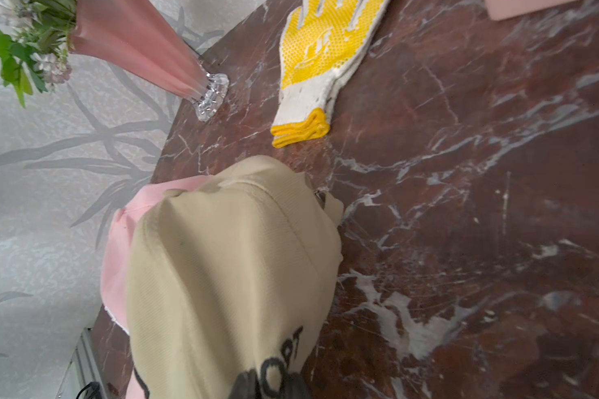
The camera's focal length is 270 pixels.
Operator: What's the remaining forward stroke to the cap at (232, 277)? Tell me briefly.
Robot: Looks like 2.3cm.
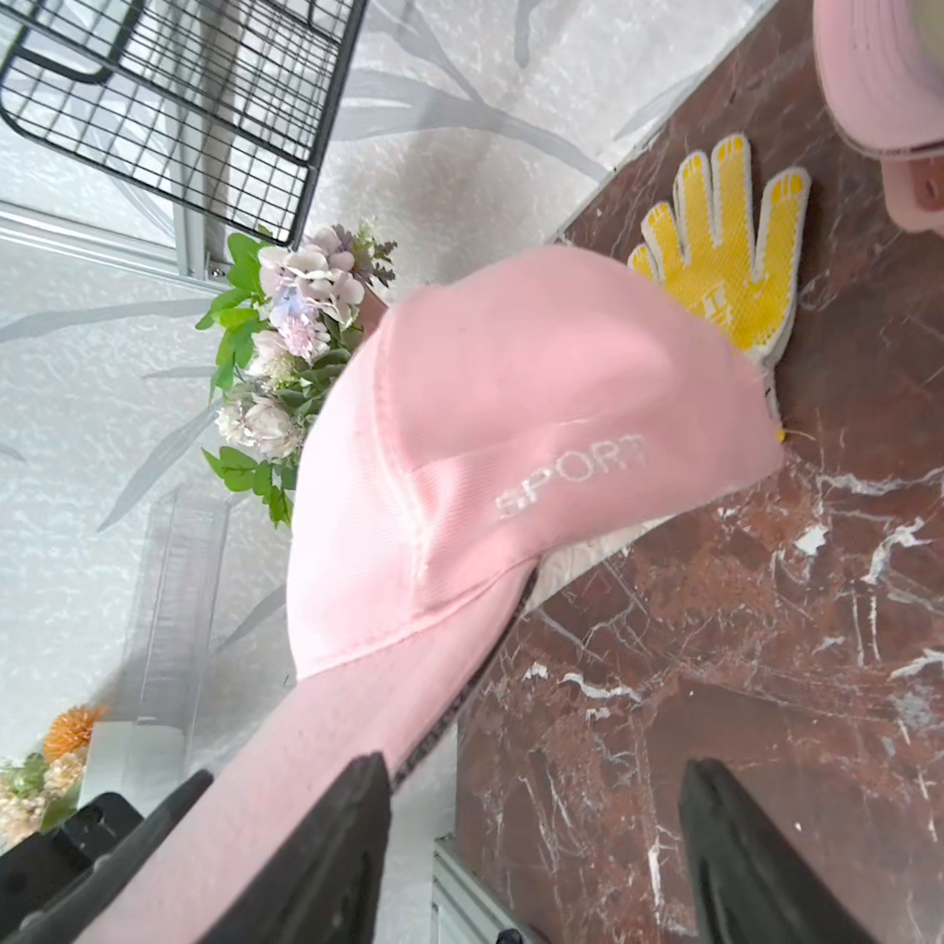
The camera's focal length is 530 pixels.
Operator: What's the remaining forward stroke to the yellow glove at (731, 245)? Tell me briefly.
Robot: Looks like 35.3cm.
